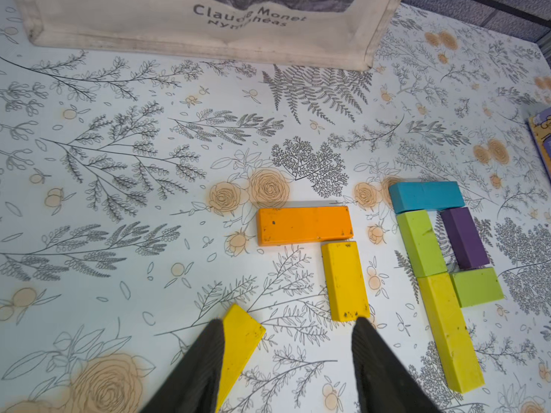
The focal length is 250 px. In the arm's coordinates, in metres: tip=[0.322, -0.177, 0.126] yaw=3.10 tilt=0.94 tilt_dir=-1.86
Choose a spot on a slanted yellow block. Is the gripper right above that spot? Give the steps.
Slanted yellow block: pixel (242, 337)
Where the gripper would land: (241, 320)
Gap right in the picture ≈ 0.001 m
Gap up in the picture ≈ -0.010 m
Picture right, in the arm's axes = (cos(yaw), sin(yaw)) = (cos(3.10), sin(3.10)) = (-0.999, 0.042)
Picture up, in the arm's axes = (-sin(yaw), cos(yaw)) = (-0.042, -0.999)
Move = gap right × picture right + gap up × picture up = 0.001 × (-0.999, 0.042) + (-0.010) × (-0.042, -0.999) = (-0.001, 0.010) m
Target = tip + move = (0.322, -0.177) + (-0.001, 0.010) = (0.321, -0.167) m
Length of the move = √((-0.001)² + 0.010²) = 0.010 m
Lined up (within 0.02 m)? 0.010 < 0.02, so yes
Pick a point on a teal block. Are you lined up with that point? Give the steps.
Teal block: pixel (425, 196)
Where the gripper would land: (241, 320)
Gap right in the picture ≈ 0.193 m
Gap up in the picture ≈ 0.112 m
Picture right, in the arm's axes = (cos(yaw), sin(yaw)) = (cos(3.10), sin(3.10)) = (-0.999, 0.042)
Picture up, in the arm's axes = (-sin(yaw), cos(yaw)) = (-0.042, -0.999)
Move = gap right × picture right + gap up × picture up = 0.193 × (-0.999, 0.042) + 0.112 × (-0.042, -0.999) = (-0.198, -0.104) m
Target = tip + move = (0.322, -0.177) + (-0.198, -0.104) = (0.124, -0.281) m
Length of the move = √((-0.198)² + (-0.104)²) = 0.224 m
Lined up (within 0.02 m)? 0.224 ≥ 0.02, so no
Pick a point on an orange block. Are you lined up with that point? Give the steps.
Orange block: pixel (304, 225)
Where the gripper would land: (241, 320)
Gap right in the picture ≈ 0.050 m
Gap up in the picture ≈ 0.070 m
Picture right, in the arm's axes = (cos(yaw), sin(yaw)) = (cos(3.10), sin(3.10)) = (-0.999, 0.042)
Picture up, in the arm's axes = (-sin(yaw), cos(yaw)) = (-0.042, -0.999)
Move = gap right × picture right + gap up × picture up = 0.050 × (-0.999, 0.042) + 0.070 × (-0.042, -0.999) = (-0.053, -0.068) m
Target = tip + move = (0.322, -0.177) + (-0.053, -0.068) = (0.269, -0.245) m
Length of the move = √((-0.053)² + (-0.068)²) = 0.086 m
Lined up (within 0.02 m)? 0.086 ≥ 0.02, so no
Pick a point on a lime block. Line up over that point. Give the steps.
Lime block: pixel (421, 243)
Where the gripper would land: (241, 320)
Gap right in the picture ≈ 0.175 m
Gap up in the picture ≈ 0.062 m
Picture right, in the arm's axes = (cos(yaw), sin(yaw)) = (cos(3.10), sin(3.10)) = (-0.999, 0.042)
Picture up, in the arm's axes = (-sin(yaw), cos(yaw)) = (-0.042, -0.999)
Move = gap right × picture right + gap up × picture up = 0.175 × (-0.999, 0.042) + 0.062 × (-0.042, -0.999) = (-0.177, -0.055) m
Target = tip + move = (0.322, -0.177) + (-0.177, -0.055) = (0.145, -0.232) m
Length of the move = √((-0.177)² + (-0.055)²) = 0.185 m
Lined up to begin with (within 0.02 m)? 0.185 ≥ 0.02, so no
